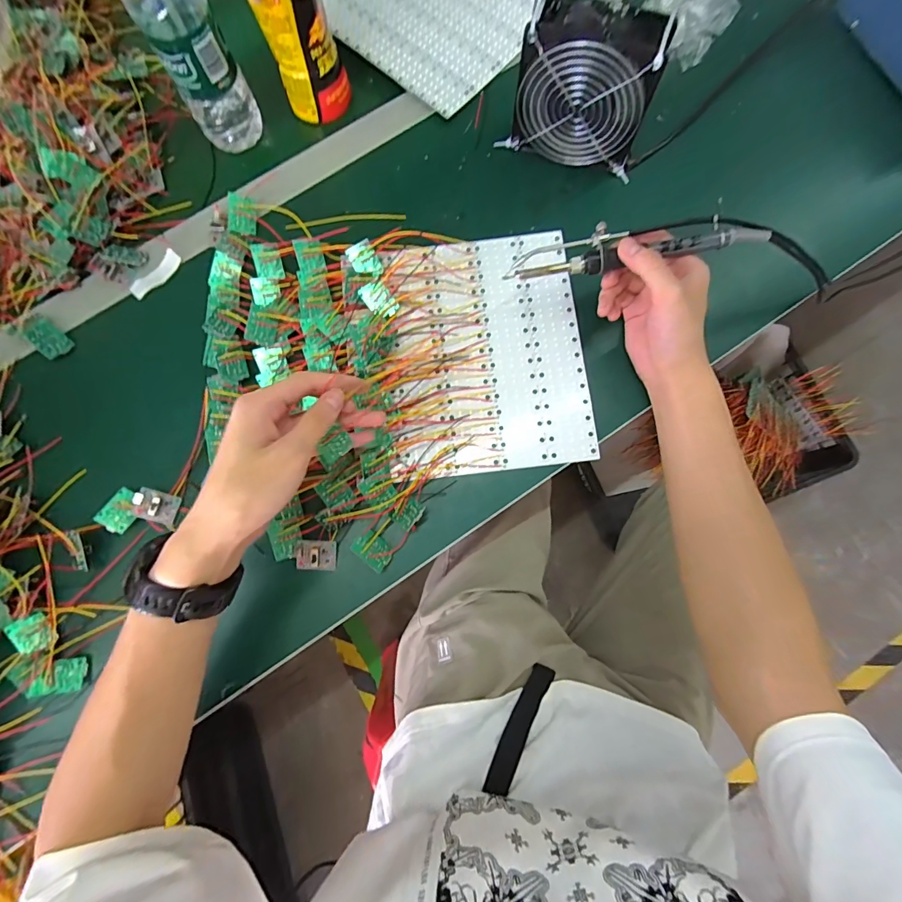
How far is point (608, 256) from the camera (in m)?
0.361
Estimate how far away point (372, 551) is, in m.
0.388
